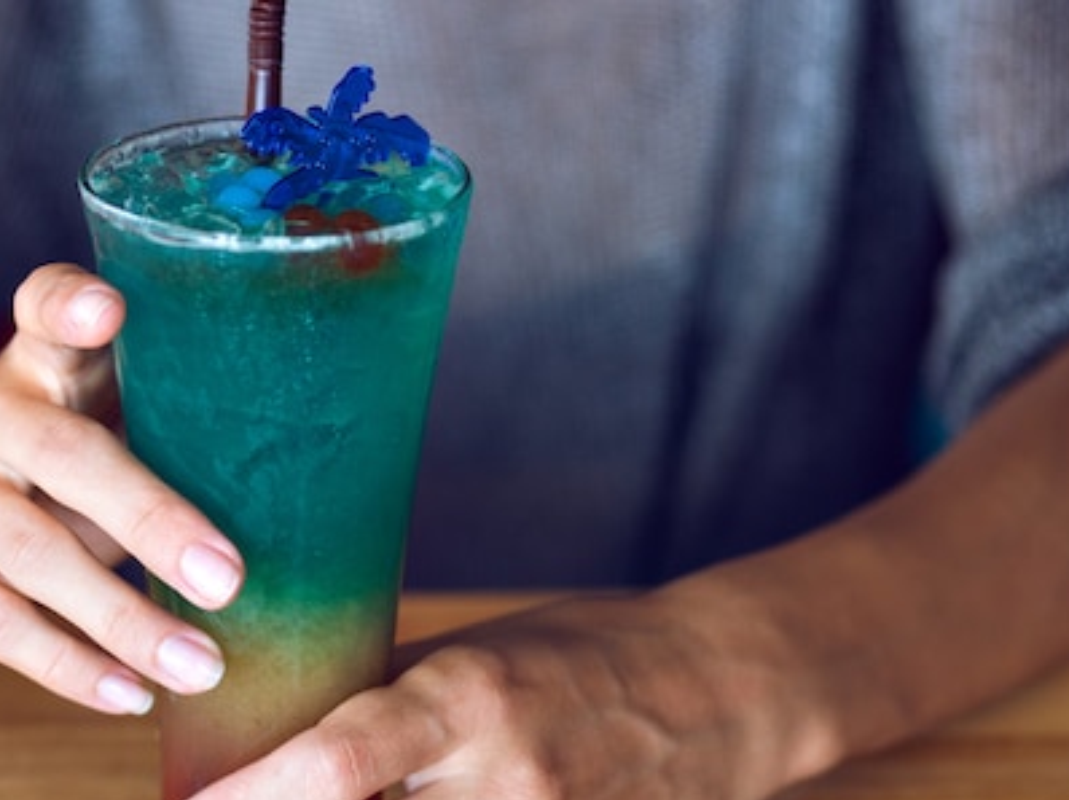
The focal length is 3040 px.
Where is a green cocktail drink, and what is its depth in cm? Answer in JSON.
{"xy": [275, 428], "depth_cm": 60.1}
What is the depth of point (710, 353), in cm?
103.4
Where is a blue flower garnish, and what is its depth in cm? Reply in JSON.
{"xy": [331, 140], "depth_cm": 58.7}
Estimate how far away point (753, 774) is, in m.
0.700
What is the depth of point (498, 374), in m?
1.021
